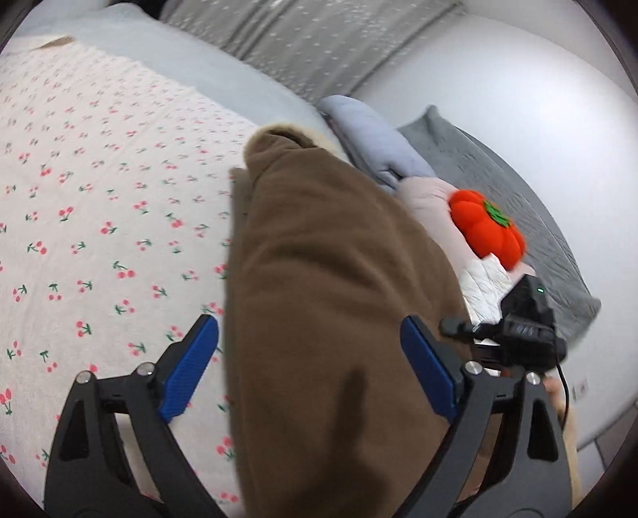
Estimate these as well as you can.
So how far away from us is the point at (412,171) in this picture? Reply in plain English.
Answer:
Looks like 815 millimeters.
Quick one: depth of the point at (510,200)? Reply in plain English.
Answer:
994 millimeters.
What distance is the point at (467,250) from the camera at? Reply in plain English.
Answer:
It's about 613 millimeters away.
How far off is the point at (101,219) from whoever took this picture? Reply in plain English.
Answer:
It's about 134 millimeters away.
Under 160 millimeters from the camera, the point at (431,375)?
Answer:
Yep
